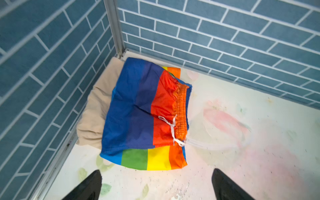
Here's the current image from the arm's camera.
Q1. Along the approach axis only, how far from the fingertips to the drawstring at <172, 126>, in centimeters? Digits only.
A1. 20.0

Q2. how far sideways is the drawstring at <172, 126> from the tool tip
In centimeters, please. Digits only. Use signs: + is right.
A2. 4.9

